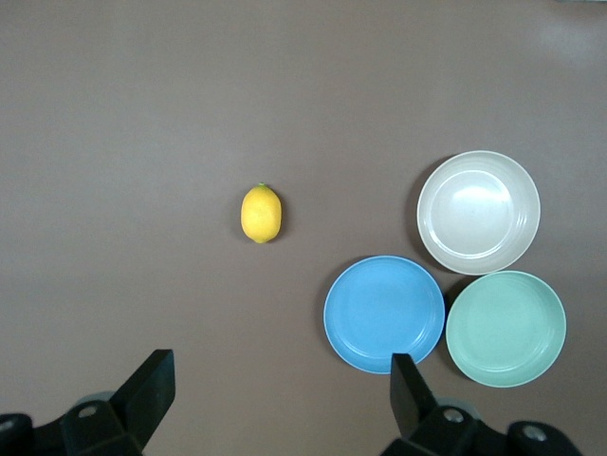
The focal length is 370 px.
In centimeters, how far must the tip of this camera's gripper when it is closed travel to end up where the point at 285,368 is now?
49.8

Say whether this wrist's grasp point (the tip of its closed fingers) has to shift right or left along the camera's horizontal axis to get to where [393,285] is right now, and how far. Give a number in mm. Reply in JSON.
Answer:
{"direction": "right", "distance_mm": 154}

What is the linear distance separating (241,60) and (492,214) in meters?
0.479

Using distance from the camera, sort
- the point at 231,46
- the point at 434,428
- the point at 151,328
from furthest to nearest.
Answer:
1. the point at 151,328
2. the point at 231,46
3. the point at 434,428

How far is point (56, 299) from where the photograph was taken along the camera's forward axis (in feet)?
2.041

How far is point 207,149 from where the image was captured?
1.970 feet

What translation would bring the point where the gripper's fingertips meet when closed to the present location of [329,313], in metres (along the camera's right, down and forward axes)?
(0.048, 0.073, 0.444)

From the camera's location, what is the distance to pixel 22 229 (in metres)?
0.612

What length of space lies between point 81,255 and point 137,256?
95mm

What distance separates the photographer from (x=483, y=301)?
2.003 feet

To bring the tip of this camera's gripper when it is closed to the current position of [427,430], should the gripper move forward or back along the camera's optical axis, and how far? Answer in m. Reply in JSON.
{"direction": "back", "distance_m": 0.066}

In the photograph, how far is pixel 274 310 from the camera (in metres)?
0.623

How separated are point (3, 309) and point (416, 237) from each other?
2.339ft

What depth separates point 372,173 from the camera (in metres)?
0.603

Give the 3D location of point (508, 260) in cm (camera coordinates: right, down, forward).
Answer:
(32.9, 4.7, 59.4)

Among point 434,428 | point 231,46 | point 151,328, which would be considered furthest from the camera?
point 151,328

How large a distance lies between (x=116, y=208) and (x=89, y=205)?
45 millimetres

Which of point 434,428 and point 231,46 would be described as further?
point 231,46

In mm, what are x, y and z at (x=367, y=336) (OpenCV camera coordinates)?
(103, 176, 619)

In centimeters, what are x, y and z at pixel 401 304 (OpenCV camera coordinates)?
(15.9, 12.1, 61.4)

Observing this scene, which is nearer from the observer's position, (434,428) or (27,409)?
(434,428)

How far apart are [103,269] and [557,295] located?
0.752 metres

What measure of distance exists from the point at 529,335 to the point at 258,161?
1.775 ft

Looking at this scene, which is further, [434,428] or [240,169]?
[240,169]

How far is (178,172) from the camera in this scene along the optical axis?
1.980ft

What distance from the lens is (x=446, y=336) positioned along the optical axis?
594 millimetres

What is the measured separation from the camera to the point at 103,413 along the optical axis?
0.338 feet
